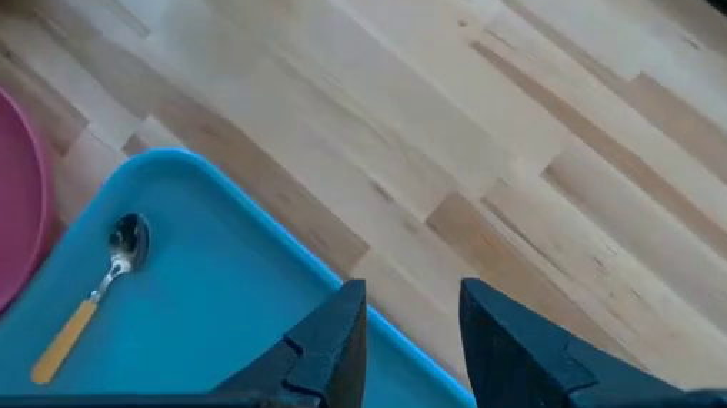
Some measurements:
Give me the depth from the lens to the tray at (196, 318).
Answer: Approx. 16.2 in
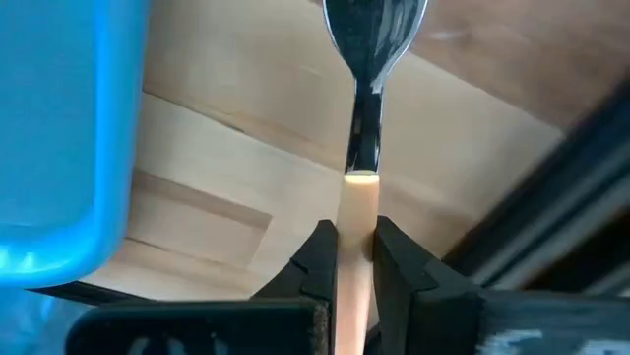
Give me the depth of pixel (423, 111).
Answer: Approx. 4.8 in
